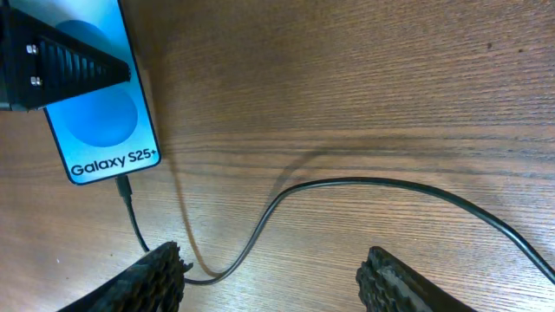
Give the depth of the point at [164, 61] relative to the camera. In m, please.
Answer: 0.254m
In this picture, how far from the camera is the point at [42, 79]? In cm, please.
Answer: 19.6cm
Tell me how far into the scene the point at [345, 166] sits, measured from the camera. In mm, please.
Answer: 198mm
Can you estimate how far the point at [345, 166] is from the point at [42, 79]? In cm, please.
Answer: 22.2cm
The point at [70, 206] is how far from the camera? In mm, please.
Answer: 375mm
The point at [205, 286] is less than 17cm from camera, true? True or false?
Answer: False
